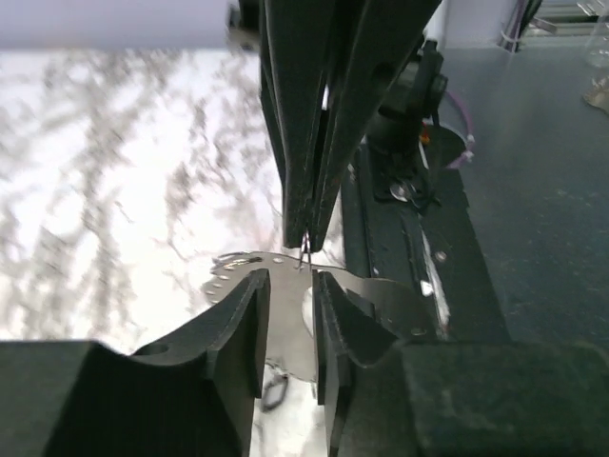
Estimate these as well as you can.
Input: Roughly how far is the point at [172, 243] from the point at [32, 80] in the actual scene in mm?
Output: 456
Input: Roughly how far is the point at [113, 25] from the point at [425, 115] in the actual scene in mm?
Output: 593
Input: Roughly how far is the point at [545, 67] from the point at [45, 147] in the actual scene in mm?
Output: 806
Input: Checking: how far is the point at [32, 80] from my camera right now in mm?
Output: 623
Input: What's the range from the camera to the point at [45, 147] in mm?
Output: 524
